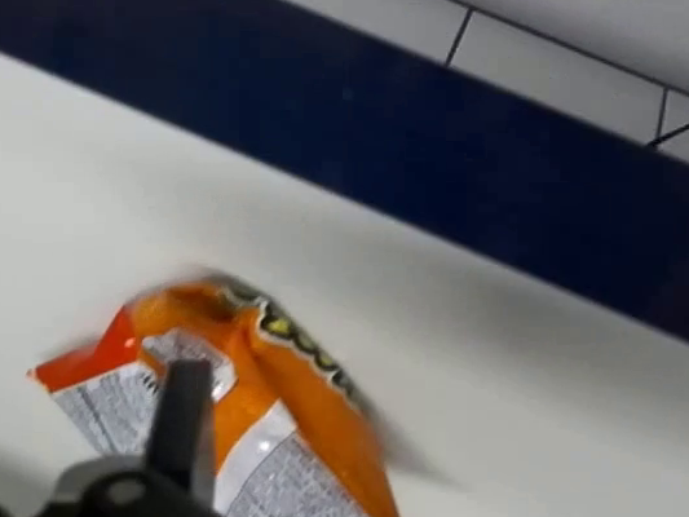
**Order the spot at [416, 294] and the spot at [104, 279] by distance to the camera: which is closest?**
the spot at [416, 294]

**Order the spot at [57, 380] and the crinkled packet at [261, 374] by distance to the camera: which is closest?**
the crinkled packet at [261, 374]

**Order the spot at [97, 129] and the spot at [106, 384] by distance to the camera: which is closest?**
the spot at [97, 129]

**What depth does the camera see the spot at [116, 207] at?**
approx. 28.8 cm

